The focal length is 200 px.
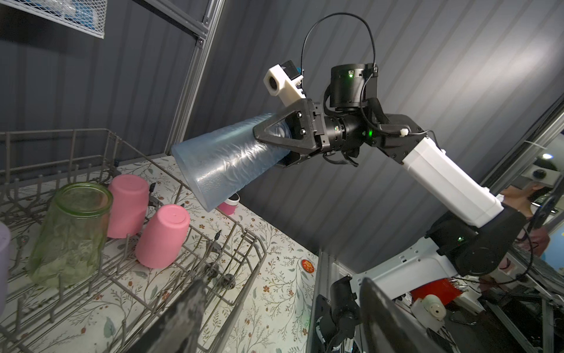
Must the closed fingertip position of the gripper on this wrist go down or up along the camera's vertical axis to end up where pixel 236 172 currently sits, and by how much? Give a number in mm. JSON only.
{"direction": "up", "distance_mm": 55}

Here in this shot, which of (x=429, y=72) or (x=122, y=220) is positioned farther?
(x=429, y=72)

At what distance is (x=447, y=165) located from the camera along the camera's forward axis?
1.044 ft

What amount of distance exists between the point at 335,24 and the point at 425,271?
25.49 inches

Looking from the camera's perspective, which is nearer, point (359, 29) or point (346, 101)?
point (346, 101)

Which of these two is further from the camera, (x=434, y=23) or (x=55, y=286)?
(x=434, y=23)

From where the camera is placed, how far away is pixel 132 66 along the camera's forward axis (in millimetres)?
540

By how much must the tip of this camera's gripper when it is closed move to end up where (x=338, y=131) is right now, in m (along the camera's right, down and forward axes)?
(0.087, -0.117, 0.212)

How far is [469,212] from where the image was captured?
332 mm

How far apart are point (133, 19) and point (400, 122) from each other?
649mm

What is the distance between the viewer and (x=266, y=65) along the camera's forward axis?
67.3 centimetres

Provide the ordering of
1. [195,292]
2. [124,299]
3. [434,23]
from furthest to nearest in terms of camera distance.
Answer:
[434,23]
[124,299]
[195,292]

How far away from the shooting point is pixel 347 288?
1.496 feet

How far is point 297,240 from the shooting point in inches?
31.94

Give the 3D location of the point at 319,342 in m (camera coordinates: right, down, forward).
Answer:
(0.088, 0.367, 0.468)

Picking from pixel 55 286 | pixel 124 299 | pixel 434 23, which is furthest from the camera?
pixel 434 23

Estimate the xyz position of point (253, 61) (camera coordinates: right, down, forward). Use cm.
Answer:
(-10.1, -37.1, 68.2)

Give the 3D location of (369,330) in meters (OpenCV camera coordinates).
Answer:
(0.036, 0.059, 0.082)

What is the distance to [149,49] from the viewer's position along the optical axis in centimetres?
56.0

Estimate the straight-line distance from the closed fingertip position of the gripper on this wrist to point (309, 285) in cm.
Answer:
58.3

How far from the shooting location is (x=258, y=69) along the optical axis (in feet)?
2.241

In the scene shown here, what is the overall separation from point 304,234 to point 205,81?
2.198 ft

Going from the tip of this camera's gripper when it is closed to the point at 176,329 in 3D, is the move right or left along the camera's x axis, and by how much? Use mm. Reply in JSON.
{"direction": "left", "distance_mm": 36}

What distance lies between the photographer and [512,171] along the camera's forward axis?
0.555m

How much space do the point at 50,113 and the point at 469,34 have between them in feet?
3.428

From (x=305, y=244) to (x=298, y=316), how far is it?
31.5cm

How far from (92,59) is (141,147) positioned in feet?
1.013
